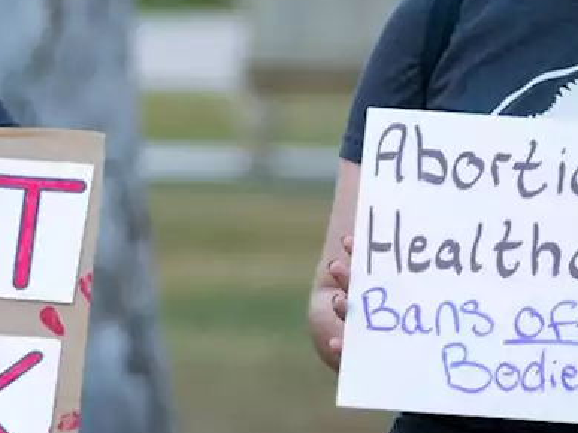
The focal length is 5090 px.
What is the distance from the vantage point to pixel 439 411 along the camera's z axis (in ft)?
19.3

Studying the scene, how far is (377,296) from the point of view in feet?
19.5

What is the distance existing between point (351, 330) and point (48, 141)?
51 cm

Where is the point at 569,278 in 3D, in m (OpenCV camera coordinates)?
(0.33, 0.07, 5.92)

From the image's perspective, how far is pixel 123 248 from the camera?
13.3 m

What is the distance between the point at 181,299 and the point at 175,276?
110cm

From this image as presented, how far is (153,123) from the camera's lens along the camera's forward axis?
110 ft

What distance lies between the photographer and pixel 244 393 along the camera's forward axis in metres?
17.6

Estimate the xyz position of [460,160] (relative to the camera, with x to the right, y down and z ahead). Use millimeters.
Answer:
(199, -65, 5916)

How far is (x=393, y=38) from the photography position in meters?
6.17

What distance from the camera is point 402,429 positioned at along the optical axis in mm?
6209

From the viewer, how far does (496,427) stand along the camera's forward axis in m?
5.99

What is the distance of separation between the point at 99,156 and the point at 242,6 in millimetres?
26254

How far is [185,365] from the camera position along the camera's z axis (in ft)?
60.7

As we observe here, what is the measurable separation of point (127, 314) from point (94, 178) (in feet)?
23.2

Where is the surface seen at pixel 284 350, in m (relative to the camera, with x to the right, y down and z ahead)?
(-0.02, 0.50, 19.16)
